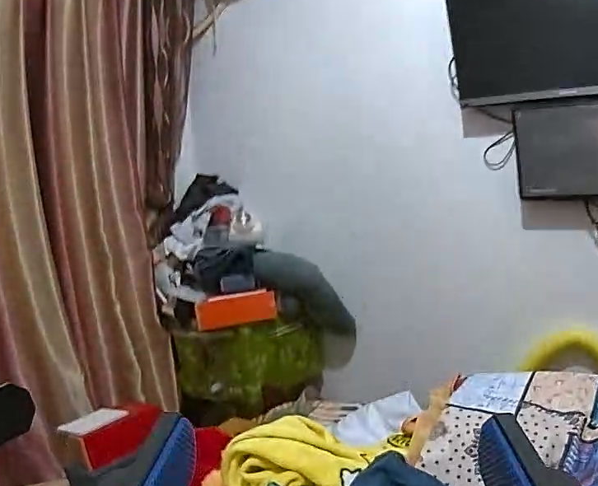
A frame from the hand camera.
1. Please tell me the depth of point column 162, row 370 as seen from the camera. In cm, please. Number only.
187.9
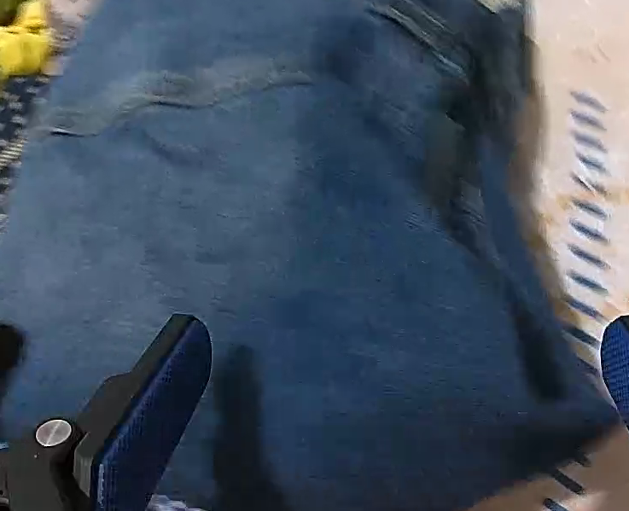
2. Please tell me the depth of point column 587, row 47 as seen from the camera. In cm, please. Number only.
18.9
